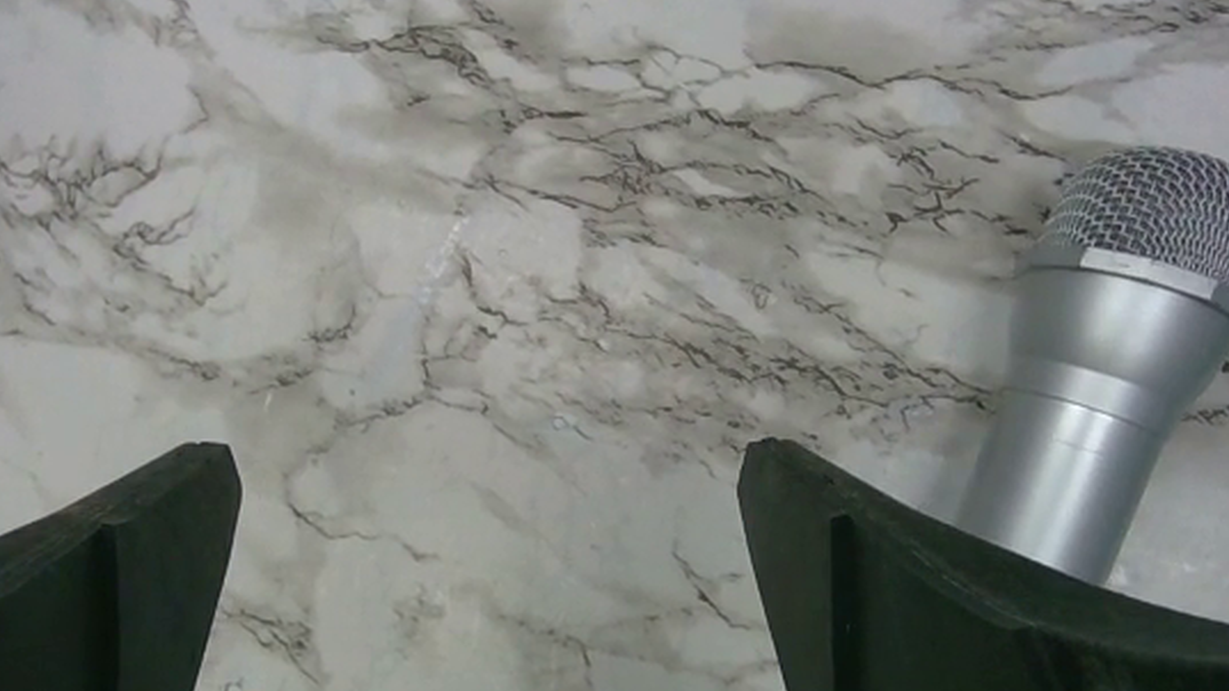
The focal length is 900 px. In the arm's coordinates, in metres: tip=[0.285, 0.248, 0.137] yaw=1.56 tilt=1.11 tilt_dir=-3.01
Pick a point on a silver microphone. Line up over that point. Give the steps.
Silver microphone: pixel (1129, 316)
Going straight down, the gripper lands at: (619, 498)
Gap right in the image ~ 0.122 m
Gap up in the image ~ 0.033 m
Image right, in the arm's axes = (cos(yaw), sin(yaw)) = (cos(1.56), sin(1.56)) = (0.011, 1.000)
Image up, in the arm's axes = (-sin(yaw), cos(yaw)) = (-1.000, 0.011)
Move = gap right * image right + gap up * image up = 0.122 * (0.011, 1.000) + 0.033 * (-1.000, 0.011) = (-0.032, 0.122) m
New position = tip + move = (0.285, 0.248) + (-0.032, 0.122) = (0.253, 0.370) m
Distance to move = sqrt((-0.032)**2 + 0.122**2) = 0.126 m
Already lined up (within 0.02 m)? 0.126 >= 0.02, so no
